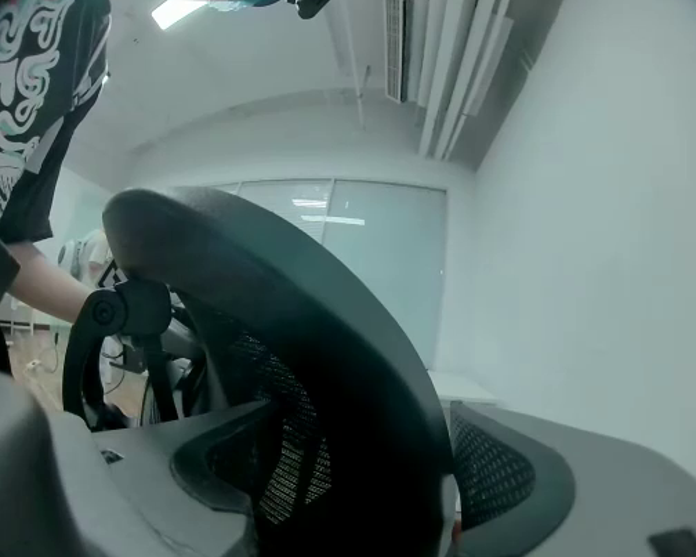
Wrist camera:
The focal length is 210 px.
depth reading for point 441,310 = 1.57 m
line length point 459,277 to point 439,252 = 0.27 m
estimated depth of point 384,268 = 1.72 m
